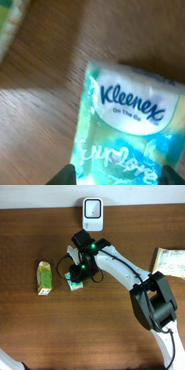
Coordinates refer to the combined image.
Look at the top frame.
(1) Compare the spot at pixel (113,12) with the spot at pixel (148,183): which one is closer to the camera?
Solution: spot at pixel (148,183)
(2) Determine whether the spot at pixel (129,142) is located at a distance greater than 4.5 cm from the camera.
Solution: yes
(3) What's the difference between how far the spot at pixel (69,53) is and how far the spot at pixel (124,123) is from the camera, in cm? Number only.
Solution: 4.5
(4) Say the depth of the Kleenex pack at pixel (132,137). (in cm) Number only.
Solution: 9.2
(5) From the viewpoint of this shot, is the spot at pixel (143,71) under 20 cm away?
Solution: yes
